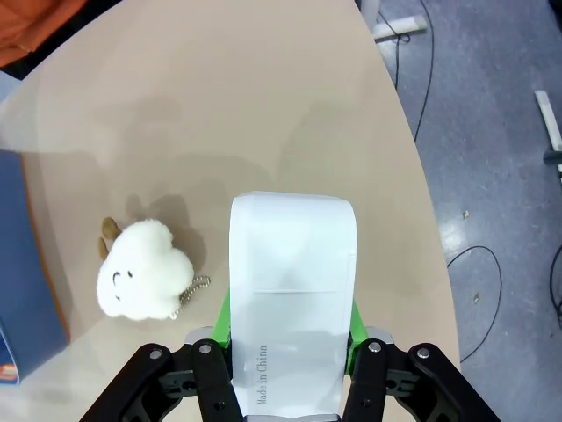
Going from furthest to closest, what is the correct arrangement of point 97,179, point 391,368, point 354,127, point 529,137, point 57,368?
point 529,137 > point 57,368 > point 97,179 > point 354,127 > point 391,368

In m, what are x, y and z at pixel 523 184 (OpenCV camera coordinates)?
(0.882, -0.117, 0.921)

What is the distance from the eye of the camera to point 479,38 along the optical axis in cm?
90.0

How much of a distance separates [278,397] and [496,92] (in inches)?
48.61

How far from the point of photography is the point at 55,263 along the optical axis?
29.1 cm

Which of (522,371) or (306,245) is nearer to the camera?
(306,245)

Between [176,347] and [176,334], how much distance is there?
15 millimetres

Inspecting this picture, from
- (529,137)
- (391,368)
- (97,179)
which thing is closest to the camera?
(391,368)

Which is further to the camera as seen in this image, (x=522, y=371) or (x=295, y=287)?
(x=522, y=371)

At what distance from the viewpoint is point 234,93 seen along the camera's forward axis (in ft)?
0.782

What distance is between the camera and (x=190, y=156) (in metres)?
0.250

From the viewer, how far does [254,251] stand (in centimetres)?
10.6

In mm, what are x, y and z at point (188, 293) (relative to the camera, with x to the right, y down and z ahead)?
(-81, 66, 261)

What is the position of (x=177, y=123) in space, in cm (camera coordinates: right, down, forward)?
(-8.8, -7.8, 24.9)

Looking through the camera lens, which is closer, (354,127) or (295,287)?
(295,287)

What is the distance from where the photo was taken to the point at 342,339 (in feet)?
0.368

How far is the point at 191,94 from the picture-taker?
9.65 inches

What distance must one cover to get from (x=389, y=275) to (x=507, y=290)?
42.70 inches

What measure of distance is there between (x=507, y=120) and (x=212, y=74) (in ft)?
3.698

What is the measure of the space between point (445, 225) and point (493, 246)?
0.694 feet

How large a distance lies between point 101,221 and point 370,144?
251 millimetres

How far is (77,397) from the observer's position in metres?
0.318

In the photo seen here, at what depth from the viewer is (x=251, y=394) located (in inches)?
4.39
